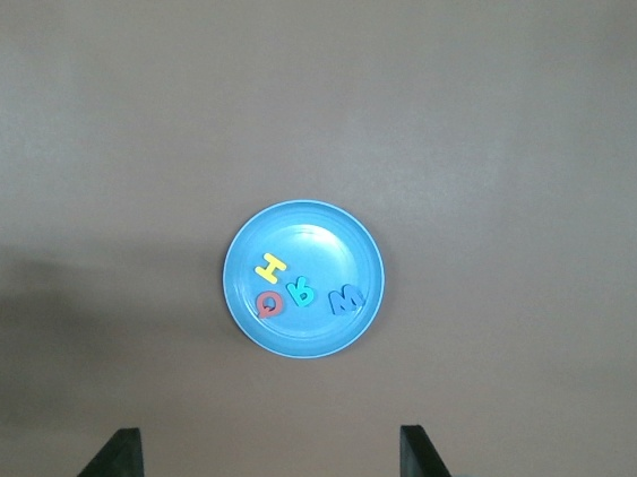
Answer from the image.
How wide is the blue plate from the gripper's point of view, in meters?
0.200 meters
